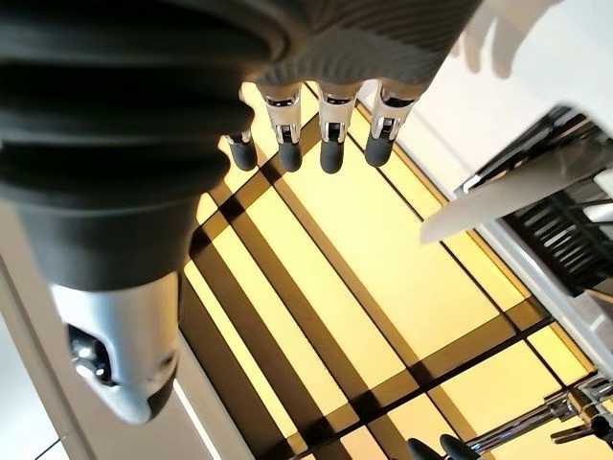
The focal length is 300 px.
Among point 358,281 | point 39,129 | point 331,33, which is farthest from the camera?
point 358,281

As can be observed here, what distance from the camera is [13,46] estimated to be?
4.0 cm

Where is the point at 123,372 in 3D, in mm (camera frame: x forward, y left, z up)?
(72, 40, -30)

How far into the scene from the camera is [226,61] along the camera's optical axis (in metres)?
0.053

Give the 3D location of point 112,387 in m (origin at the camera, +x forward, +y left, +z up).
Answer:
(0.074, 0.044, -0.035)

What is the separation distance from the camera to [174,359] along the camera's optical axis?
83 millimetres

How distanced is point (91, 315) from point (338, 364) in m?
0.937

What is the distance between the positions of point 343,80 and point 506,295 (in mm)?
835

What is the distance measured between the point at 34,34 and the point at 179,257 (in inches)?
1.69

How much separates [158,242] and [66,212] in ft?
0.052

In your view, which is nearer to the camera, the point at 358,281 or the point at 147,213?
the point at 147,213

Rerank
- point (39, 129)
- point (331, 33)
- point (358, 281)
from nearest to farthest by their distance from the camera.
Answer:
point (39, 129)
point (331, 33)
point (358, 281)

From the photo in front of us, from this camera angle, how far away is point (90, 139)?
4.8 centimetres

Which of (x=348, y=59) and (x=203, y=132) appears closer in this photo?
(x=203, y=132)

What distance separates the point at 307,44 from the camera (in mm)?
68

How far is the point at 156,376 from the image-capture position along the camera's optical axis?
0.255 feet

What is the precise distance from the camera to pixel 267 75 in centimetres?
8.5

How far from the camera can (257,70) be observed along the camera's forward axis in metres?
0.062

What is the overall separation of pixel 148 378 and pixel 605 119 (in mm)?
247

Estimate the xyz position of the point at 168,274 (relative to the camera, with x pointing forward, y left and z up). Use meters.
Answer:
(0.067, 0.028, -0.007)

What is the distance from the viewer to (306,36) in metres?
0.063

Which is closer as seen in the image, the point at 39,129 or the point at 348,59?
the point at 39,129

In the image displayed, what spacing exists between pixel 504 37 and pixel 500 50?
0.55 inches
